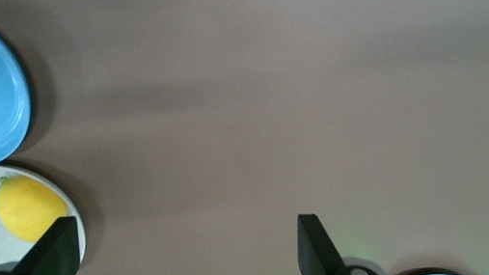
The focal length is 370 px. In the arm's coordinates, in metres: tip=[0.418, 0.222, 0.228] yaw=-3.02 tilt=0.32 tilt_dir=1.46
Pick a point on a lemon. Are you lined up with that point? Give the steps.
Lemon: at (28, 207)
Where the gripper would land: (217, 48)
Error right in the picture ≈ -0.211 m
Error up in the picture ≈ -0.176 m
Picture right, in the arm's axes = (cos(yaw), sin(yaw)) = (cos(-3.02), sin(-3.02)) = (-0.993, -0.121)
Picture up, in the arm's axes = (-sin(yaw), cos(yaw)) = (0.121, -0.993)
Move = error right · picture right + error up · picture up = -0.211 · (-0.993, -0.121) + (-0.176) · (0.121, -0.993) = (0.188, 0.200) m
Target = tip + move = (0.418, 0.222) + (0.188, 0.200) = (0.606, 0.422) m
Distance to move = √(0.188² + 0.200²) = 0.274 m
Lined up (within 0.02 m)? 0.274 ≥ 0.02, so no
